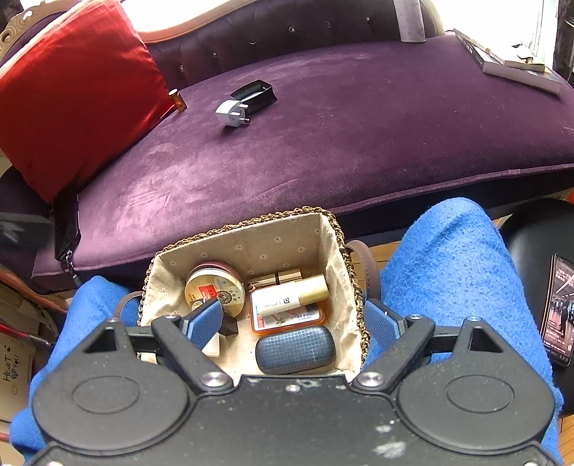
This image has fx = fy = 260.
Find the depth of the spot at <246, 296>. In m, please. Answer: Maybe 0.333 m.
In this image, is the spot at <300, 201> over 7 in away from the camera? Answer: Yes.
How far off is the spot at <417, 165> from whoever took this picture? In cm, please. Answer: 28.5 cm, roughly.
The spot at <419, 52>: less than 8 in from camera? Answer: No.
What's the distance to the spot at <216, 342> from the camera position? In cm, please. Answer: Depth: 30.4 cm.
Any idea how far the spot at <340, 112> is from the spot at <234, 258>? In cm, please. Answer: I'd say 25.1 cm.
